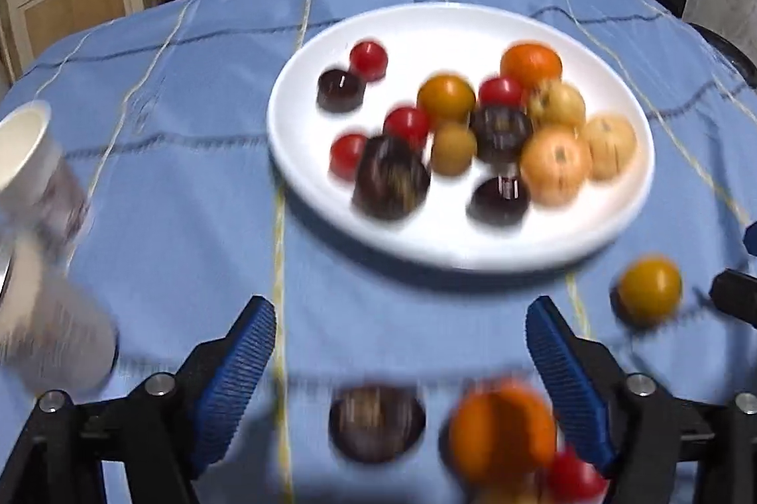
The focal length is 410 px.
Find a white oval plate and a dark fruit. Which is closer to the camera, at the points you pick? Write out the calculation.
White oval plate: pixel (440, 36), depth ≈ 32.9 cm
Dark fruit: pixel (392, 183), depth ≈ 20.5 cm
Comparison: 20.5 < 32.9
Closer: dark fruit
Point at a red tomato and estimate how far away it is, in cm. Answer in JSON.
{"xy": [366, 54], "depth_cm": 28.3}
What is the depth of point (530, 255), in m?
0.18
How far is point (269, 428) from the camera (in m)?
0.16
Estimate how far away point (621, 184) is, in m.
0.23
